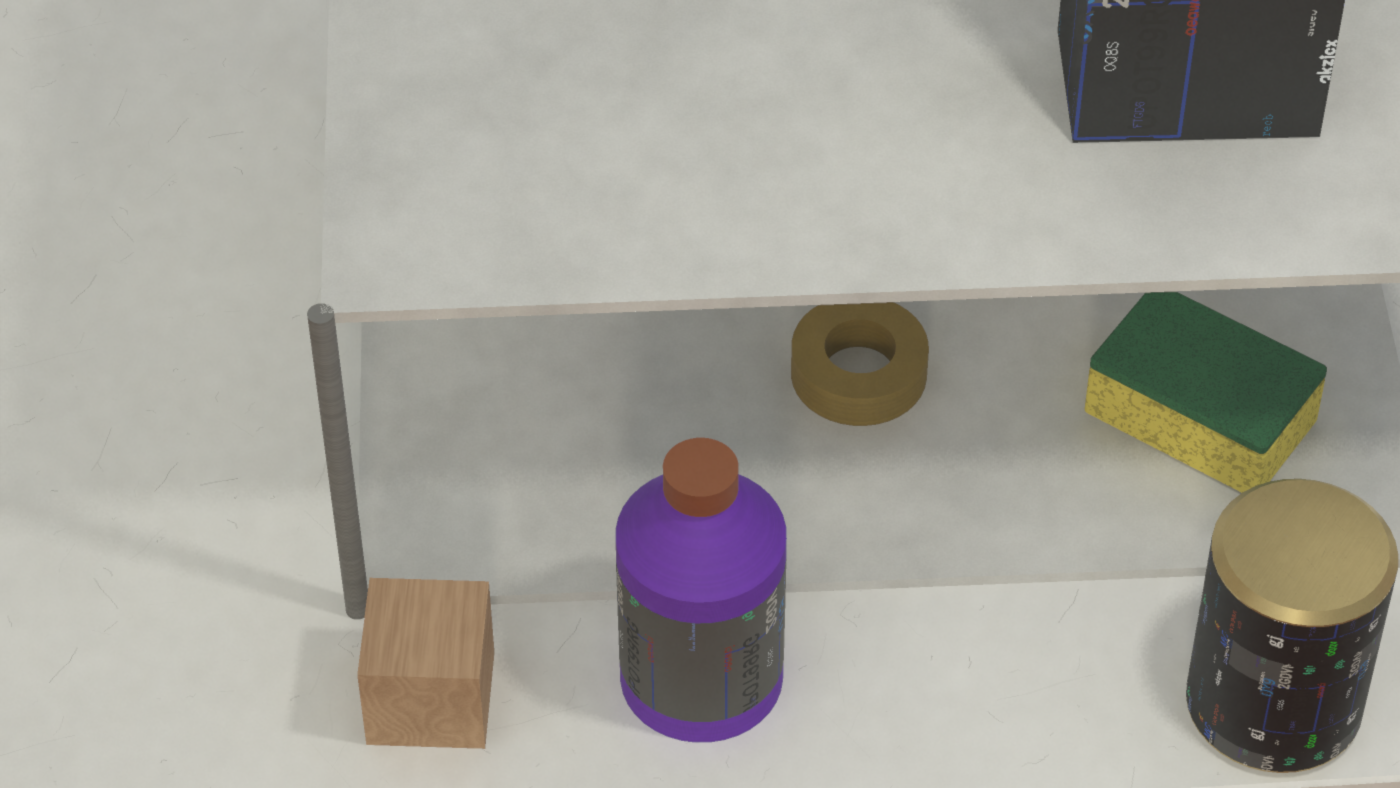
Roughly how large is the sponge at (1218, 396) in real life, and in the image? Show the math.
Actual size ≈ 9.6 cm
Endpoints: (1105, 340), (1302, 438)
Size in the image = √((1302 − 1105)² + (438 − 340)²) = 220 px
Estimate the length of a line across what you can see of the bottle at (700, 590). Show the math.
Actual size ≈ 6.8 cm
Endpoints: (617, 590), (785, 590)
Size in the image = 785 − 617 = 168 px
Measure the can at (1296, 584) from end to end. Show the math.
Actual size ≈ 12.6 cm
Endpoints: (1253, 768), (1321, 482)
Size in the image = √((1321 − 1253)² + (768 − 482)²) = 294 px
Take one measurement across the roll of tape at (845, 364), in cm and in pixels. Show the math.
Actual size ≈ 6.1 cm
Endpoints: (791, 364), (927, 364)
Size in the image = 927 − 791 = 136 px
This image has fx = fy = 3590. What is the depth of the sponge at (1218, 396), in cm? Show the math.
Distance from the camera = focal length × actual size / size in the image = 3590 × 9.6 / 220 = 156.7 cm
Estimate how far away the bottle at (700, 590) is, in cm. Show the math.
Distance from the camera = focal length × actual size / size in the image = 3590 × 6.8 / 168 = 145.3 cm
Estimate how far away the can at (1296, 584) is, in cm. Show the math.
Distance from the camera = focal length × actual size / size in the image = 3590 × 12.6 / 294 = 153.9 cm
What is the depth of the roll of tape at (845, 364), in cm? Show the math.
Distance from the camera = focal length × actual size / size in the image = 3590 × 6.1 / 136 = 161.0 cm
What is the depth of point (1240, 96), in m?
1.436
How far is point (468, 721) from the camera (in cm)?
148.1
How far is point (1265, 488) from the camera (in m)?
1.443
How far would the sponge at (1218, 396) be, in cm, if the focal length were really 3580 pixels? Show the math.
Distance from the camera = focal length × actual size / size in the image = 3580 × 9.6 / 220 = 156.2 cm
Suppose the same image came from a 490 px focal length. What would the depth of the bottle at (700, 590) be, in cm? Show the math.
Distance from the camera = focal length × actual size / size in the image = 490 × 6.8 / 168 = 19.8 cm
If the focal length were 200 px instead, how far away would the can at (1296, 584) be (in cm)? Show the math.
Distance from the camera = focal length × actual size / size in the image = 200 × 12.6 / 294 = 8.6 cm
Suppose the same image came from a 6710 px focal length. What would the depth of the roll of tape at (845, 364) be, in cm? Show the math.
Distance from the camera = focal length × actual size / size in the image = 6710 × 6.1 / 136 = 301.0 cm
